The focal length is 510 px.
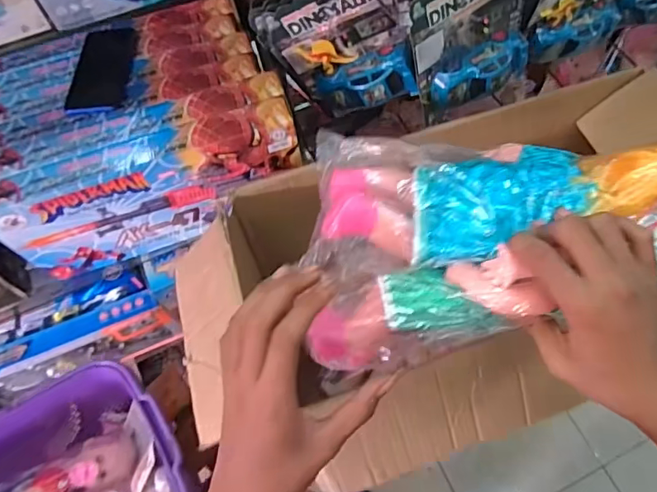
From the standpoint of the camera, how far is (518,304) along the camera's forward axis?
1.225 feet

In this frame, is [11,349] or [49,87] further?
[11,349]

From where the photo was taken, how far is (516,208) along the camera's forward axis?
39.9 centimetres

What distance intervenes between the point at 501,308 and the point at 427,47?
0.438 m

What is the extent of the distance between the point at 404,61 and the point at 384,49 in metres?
0.034

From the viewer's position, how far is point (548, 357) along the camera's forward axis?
381 millimetres

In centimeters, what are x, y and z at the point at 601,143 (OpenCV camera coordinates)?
(41.5, -15.7, 74.6)

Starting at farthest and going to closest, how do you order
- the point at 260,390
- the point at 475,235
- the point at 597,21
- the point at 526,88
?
1. the point at 526,88
2. the point at 597,21
3. the point at 475,235
4. the point at 260,390

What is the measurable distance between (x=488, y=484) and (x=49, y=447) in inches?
43.17

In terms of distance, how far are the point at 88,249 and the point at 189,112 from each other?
0.256m

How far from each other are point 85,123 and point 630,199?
64.9cm

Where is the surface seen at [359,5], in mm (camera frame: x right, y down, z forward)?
(41, -324, 663)

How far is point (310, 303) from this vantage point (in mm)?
347

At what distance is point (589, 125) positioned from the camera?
29.42 inches

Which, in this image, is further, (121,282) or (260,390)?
(121,282)

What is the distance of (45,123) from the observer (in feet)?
2.283

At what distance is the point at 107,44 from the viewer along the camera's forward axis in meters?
0.754

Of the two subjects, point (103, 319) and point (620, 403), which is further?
point (103, 319)

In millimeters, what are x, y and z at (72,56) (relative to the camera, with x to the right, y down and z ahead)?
(-373, -279, 749)

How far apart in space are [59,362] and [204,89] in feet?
1.974

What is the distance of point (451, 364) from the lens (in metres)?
0.558

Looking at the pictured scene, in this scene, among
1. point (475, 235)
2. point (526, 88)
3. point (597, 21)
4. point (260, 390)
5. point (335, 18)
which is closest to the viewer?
point (260, 390)

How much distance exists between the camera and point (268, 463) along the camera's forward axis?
0.361 m
